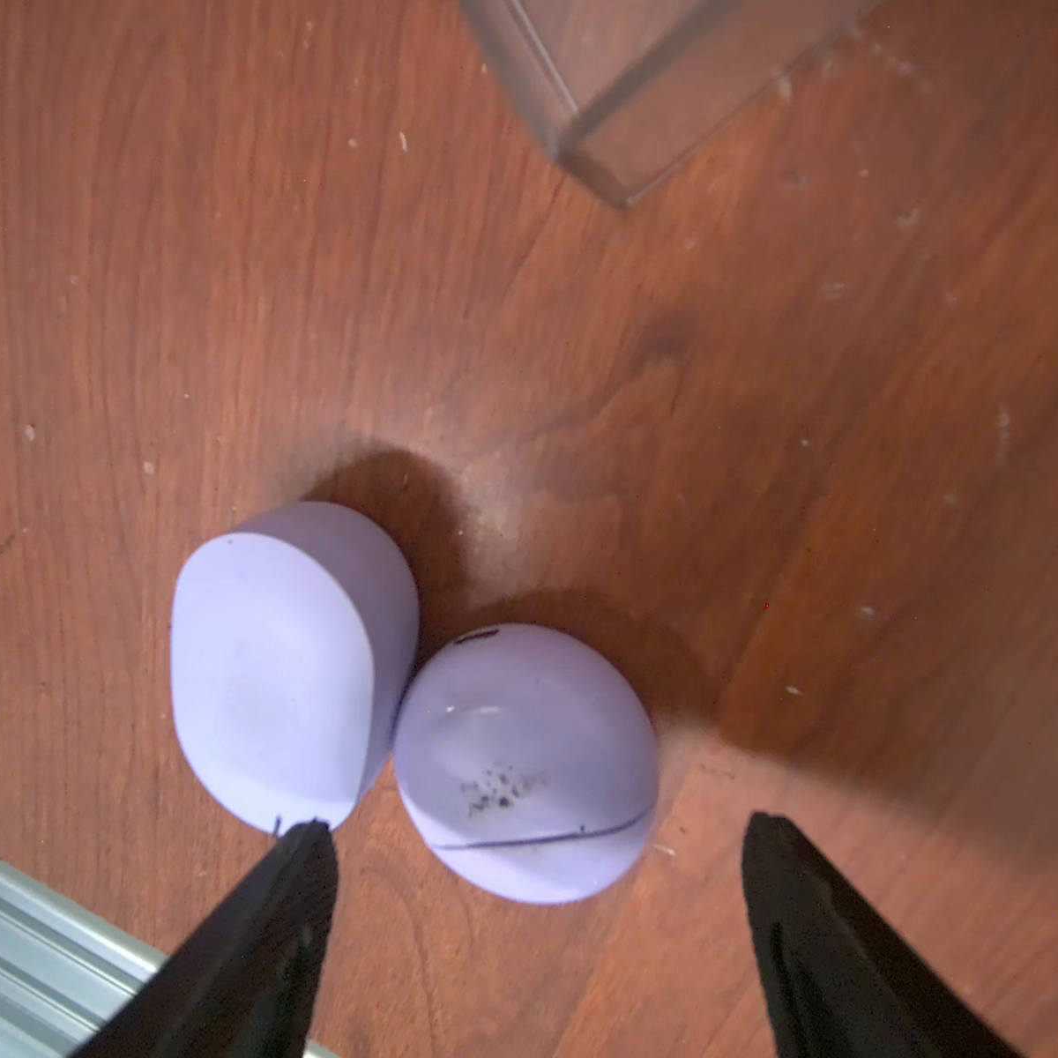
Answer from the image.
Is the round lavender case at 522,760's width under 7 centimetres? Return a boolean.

true

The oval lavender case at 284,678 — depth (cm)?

roughly 9.8 centimetres

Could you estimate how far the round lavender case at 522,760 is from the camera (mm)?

roughly 95 millimetres

